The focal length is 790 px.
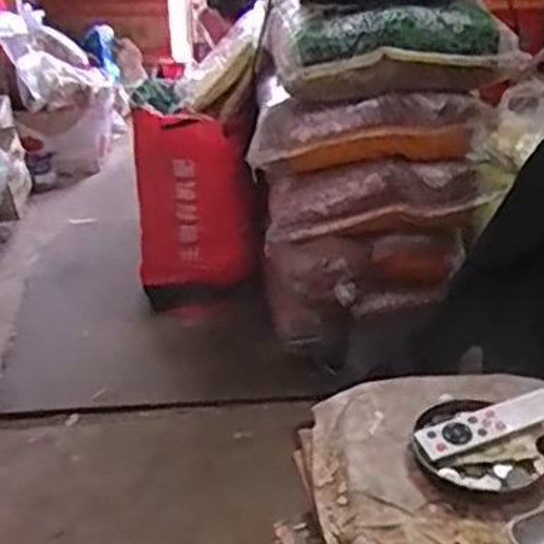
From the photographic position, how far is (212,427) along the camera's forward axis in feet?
5.139

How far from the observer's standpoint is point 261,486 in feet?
4.633

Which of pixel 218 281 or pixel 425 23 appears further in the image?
pixel 218 281

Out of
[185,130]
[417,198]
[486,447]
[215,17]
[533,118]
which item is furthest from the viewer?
[215,17]

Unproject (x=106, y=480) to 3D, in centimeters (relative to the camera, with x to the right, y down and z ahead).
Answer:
(-30.6, 38.5, 144.9)

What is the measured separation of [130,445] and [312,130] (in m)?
0.704

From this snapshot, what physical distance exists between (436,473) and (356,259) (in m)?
0.866

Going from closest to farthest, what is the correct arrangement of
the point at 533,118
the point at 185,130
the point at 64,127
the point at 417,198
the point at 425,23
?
1. the point at 425,23
2. the point at 417,198
3. the point at 185,130
4. the point at 533,118
5. the point at 64,127

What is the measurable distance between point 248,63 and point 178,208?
36.0cm

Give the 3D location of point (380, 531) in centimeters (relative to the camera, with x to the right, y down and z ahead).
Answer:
(10.1, 24.0, 72.8)

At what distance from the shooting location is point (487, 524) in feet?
2.383

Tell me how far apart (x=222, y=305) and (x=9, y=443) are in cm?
59.4

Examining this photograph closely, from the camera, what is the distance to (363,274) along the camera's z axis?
1.614 metres

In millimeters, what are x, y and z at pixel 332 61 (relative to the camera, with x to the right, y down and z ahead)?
(106, -367, 1406)

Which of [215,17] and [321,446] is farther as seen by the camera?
[215,17]

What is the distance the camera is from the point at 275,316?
5.676 ft

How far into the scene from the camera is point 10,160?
208.5 cm

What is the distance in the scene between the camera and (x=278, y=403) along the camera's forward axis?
161.9 centimetres

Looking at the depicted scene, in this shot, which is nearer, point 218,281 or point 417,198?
point 417,198

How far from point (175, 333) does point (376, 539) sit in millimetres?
1247

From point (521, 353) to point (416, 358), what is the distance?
0.163 metres

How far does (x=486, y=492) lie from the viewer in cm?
75.3

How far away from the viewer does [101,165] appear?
283.1 centimetres
